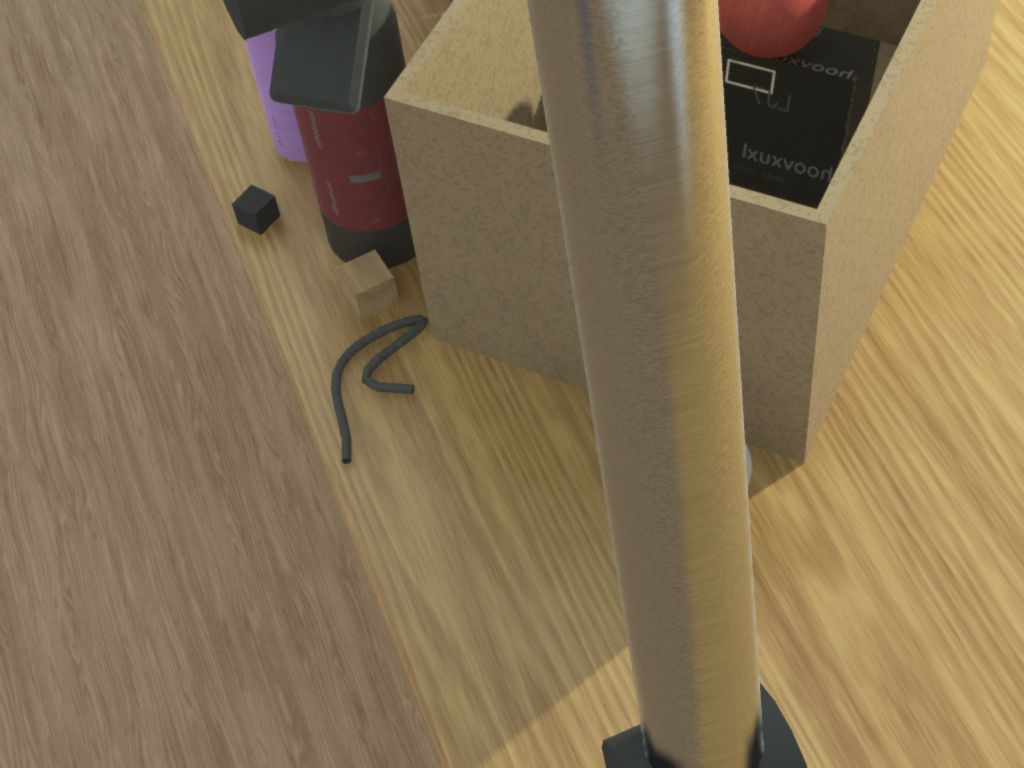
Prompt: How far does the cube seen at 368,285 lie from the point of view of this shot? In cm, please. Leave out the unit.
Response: 111.6

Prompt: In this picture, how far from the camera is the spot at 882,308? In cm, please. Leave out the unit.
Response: 110.3

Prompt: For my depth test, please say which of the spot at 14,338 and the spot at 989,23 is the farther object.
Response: spot at 14,338

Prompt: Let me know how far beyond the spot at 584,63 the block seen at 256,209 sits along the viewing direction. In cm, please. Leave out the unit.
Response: 75.0

